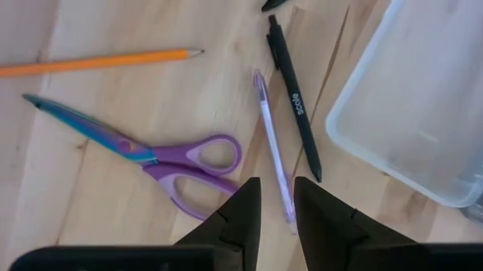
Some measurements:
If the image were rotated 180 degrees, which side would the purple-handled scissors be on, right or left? right
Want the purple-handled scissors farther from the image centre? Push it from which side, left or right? right
